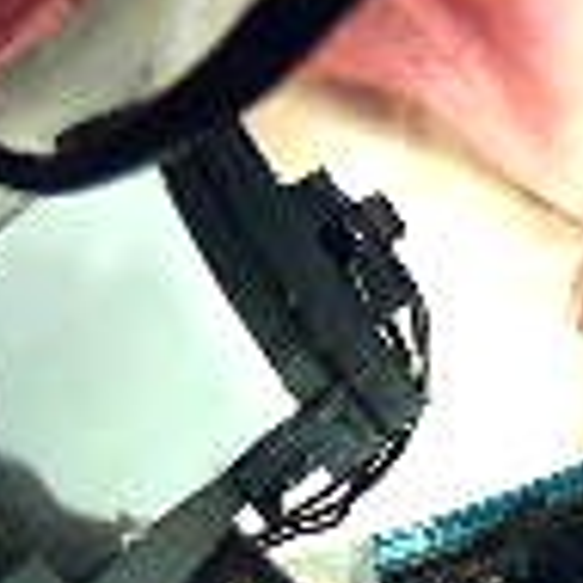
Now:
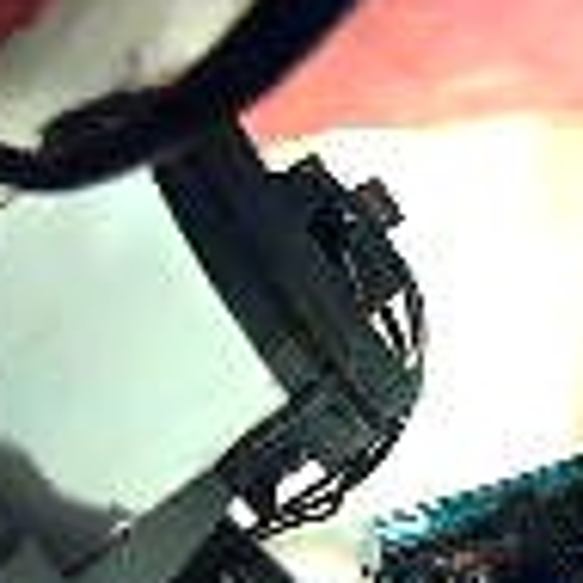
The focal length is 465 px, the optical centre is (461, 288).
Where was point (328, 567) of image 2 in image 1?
[332, 580]
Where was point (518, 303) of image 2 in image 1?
[512, 295]
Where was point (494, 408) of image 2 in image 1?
[491, 410]
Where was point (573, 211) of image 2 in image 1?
[567, 193]
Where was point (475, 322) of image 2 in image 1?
[466, 316]
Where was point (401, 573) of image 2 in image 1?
out of view
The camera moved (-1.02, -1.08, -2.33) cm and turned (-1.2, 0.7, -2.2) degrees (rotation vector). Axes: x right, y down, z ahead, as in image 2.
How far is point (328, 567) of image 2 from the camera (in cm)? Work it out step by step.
Same point in image 1: (332, 580)
Lens distortion: too large to triangulate
Depth ~ 30.6 cm
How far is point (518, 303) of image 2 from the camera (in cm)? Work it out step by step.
Same point in image 1: (512, 295)
Lens distortion: small
Without the rotation = (512, 295) rotated by (1.2, -0.7, 2.2) degrees = (506, 287)
Shift in y = 287 - 303 = -16 px
Pixels from centre = 287 - 288 = -1 px
Depth = (focal length * move down - pixels from centre * move ahead) / shift = (465 * (-1.08) - (-1) * (-2.33)) / (-16) = (-502.2 - 2.33) / (-16) = -504.53 / (-16) = 31.5 cm
